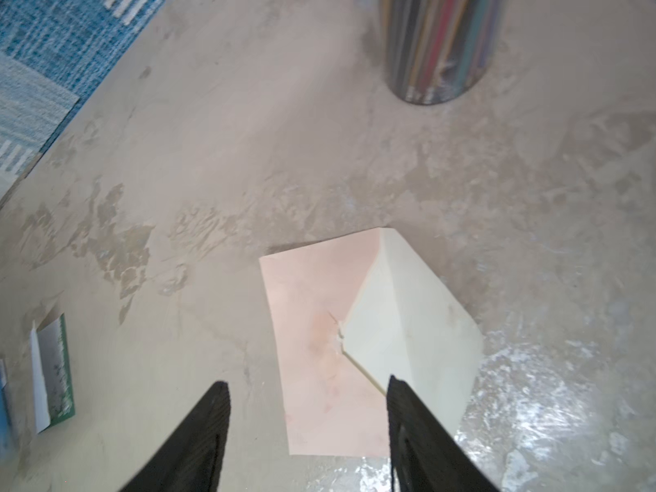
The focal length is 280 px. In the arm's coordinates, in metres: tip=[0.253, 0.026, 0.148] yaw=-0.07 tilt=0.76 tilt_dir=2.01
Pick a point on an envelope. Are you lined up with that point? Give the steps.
Envelope: at (316, 340)
Going straight down, the gripper lands at: (379, 341)
Error right in the image ~ -0.054 m
Error up in the image ~ -0.003 m
Image right, in the arm's axes = (cos(yaw), sin(yaw)) = (cos(-0.07), sin(-0.07)) = (0.998, -0.070)
Image up, in the arm's axes = (-sin(yaw), cos(yaw)) = (0.070, 0.998)
Move = error right * image right + error up * image up = -0.054 * (0.998, -0.070) + (-0.003) * (0.070, 0.998) = (-0.054, 0.001) m
Target = tip + move = (0.253, 0.026) + (-0.054, 0.001) = (0.199, 0.027) m
Length of the move = sqrt((-0.054)**2 + 0.001**2) = 0.054 m
Lined up (within 0.02 m)? 0.054 >= 0.02, so no
